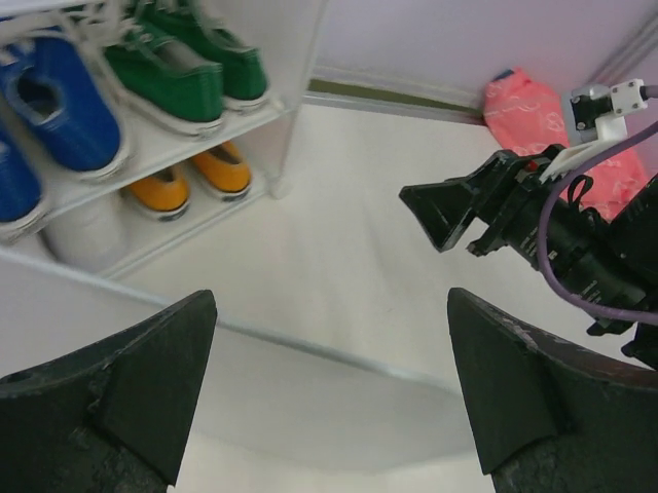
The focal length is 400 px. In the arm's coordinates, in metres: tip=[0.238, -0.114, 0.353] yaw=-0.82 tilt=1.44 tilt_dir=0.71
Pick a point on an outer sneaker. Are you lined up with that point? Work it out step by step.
Outer sneaker: pixel (224, 174)
Going straight down, the gripper lands at: (234, 423)
Offset right in the picture ≈ -0.053 m
Offset up in the picture ≈ 0.280 m
Picture right, in the arm's axes = (cos(yaw), sin(yaw)) = (cos(-0.82), sin(-0.82)) = (0.682, -0.731)
Picture up, in the arm's axes = (-sin(yaw), cos(yaw)) = (0.731, 0.682)
Move = offset right · picture right + offset up · picture up = -0.053 · (0.682, -0.731) + 0.280 · (0.731, 0.682) = (0.169, 0.230) m
Target = tip + move = (0.238, -0.114) + (0.169, 0.230) = (0.407, 0.116) m
Length of the move = √(0.169² + 0.230²) = 0.285 m
Lined up (within 0.02 m)? 0.285 ≥ 0.02, so no
